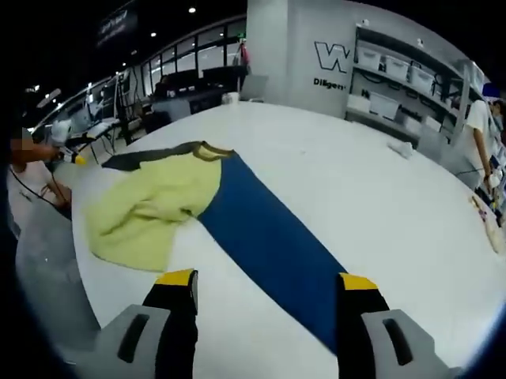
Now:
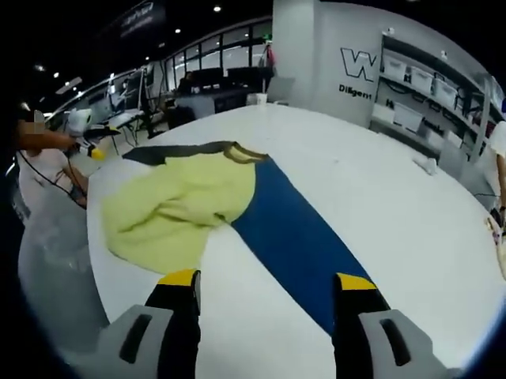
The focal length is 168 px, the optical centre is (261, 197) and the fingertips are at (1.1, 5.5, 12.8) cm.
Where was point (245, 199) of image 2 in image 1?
[210, 194]
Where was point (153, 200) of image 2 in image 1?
[129, 203]
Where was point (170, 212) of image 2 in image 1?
[144, 212]
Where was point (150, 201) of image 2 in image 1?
[126, 204]
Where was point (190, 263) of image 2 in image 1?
[162, 258]
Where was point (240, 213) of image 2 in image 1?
[205, 207]
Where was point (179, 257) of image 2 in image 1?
[152, 253]
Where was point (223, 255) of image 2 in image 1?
[190, 247]
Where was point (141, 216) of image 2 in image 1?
[117, 219]
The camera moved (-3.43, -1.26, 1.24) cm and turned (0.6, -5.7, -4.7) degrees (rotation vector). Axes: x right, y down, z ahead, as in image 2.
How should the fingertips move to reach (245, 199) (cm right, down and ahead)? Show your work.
Match in image 1: (210, 194)
Lens distortion: too large to triangulate
Estimated depth ≈ 29.8 cm
Right of the camera = (x − centre x) × depth ÷ focal length = (245 − 261) × 29.8 ÷ 168 = -2.8 cm
Down from the camera = (y − centre y) × depth ÷ focal length = (199 − 197) × 29.8 ÷ 168 = 0.4 cm
Offset = (right, down, depth) − fingertips = (-2.8, 0.4, 29.8) − (1.1, 5.5, 12.8) = (-3.9, -5.1, 17.0) cm
Is that point where the fingertips would close? no
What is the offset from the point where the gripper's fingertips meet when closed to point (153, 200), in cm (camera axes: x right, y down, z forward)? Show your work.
Match in image 1: (129, 203)
Lens distortion: too large to triangulate
Estimated depth ≈ 26.7 cm
Right of the camera ≈ -20.2 cm
Down from the camera ≈ 0.6 cm
Offset = (right, down, depth) − fingertips = (-20.2, 0.6, 26.7) − (1.1, 5.5, 12.8) = (-21.3, -4.9, 13.9) cm
Is that point where the fingertips would close? no
